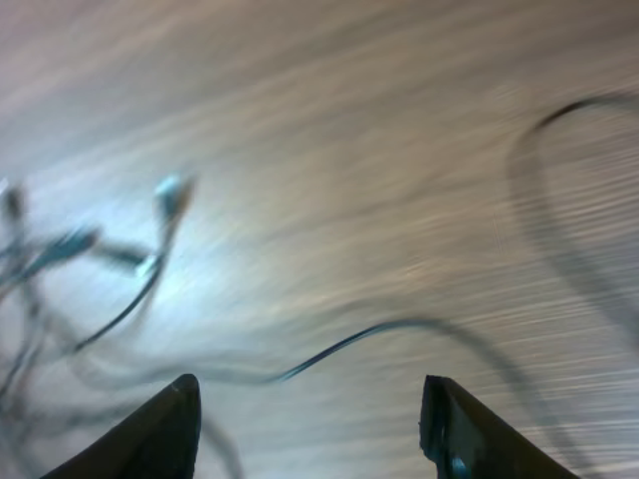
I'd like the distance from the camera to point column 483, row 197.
0.245 meters

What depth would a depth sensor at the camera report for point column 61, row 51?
0.310 meters

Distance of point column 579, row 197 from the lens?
0.233 meters

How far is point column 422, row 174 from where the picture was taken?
0.253 meters

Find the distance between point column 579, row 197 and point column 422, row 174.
0.085 meters

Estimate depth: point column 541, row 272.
0.239 meters

